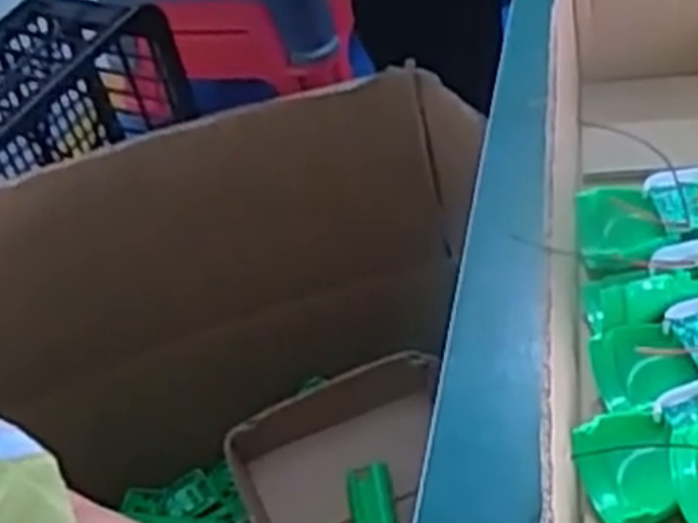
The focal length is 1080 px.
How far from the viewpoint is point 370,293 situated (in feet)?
3.54

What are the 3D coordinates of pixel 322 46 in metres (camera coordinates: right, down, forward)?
(-0.039, -0.368, 1.896)

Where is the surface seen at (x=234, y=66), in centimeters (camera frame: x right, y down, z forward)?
(-19.0, -33.8, 195.1)

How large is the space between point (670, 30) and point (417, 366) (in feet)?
1.80

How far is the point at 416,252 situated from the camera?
1049 millimetres

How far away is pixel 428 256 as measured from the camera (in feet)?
3.44

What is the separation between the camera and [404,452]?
113.2 cm

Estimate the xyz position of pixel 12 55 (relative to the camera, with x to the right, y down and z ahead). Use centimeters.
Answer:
(-33.1, -20.7, 117.5)

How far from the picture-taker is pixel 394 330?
3.579 ft

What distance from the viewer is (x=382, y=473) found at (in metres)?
1.07

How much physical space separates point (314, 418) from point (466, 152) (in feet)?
1.09

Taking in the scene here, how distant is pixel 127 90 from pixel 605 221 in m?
0.87

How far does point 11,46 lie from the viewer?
117.8 cm

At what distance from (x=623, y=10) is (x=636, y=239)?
0.18 metres

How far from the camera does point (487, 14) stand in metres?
1.46

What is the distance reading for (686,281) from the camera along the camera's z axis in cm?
49.0

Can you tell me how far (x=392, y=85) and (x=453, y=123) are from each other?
0.205 feet
